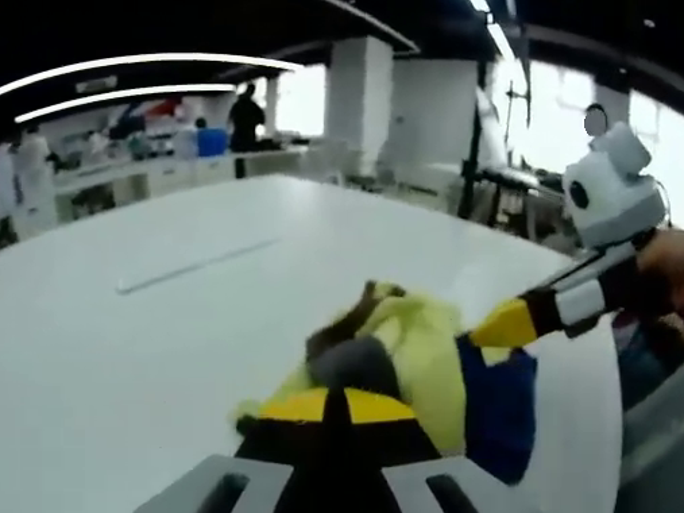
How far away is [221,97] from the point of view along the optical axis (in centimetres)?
546.7

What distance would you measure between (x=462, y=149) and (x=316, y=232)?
4.43m

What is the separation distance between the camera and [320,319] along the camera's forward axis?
1.001 ft

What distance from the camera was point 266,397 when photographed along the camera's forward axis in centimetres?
20.3

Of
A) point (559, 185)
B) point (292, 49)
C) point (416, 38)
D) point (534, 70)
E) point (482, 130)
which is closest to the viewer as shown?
point (559, 185)

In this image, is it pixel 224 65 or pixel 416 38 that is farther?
pixel 224 65

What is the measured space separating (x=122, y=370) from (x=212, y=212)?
0.52 metres

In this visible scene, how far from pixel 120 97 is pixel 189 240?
252.53 inches

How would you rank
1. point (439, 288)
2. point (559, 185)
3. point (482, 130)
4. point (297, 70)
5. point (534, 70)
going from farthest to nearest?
point (297, 70), point (534, 70), point (482, 130), point (559, 185), point (439, 288)

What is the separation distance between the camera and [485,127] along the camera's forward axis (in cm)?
77.6

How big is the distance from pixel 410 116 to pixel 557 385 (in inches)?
200.83

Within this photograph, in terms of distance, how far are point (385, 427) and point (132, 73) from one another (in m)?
6.74

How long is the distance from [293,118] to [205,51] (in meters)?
2.31

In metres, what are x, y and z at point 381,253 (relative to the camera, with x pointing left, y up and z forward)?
(-0.066, 0.006, 0.481)

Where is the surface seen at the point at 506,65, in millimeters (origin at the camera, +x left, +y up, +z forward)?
(-2698, 3135, 3324)

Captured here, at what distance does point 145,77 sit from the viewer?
159.48 inches

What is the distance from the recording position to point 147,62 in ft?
11.69

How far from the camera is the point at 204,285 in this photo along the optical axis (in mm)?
349

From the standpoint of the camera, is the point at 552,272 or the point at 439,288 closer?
the point at 439,288

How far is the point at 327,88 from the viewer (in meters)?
4.42

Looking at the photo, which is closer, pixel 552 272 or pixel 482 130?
pixel 552 272

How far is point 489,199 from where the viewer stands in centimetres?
173.6

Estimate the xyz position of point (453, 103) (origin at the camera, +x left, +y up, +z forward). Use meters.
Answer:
(-1.853, 2.532, 3.992)
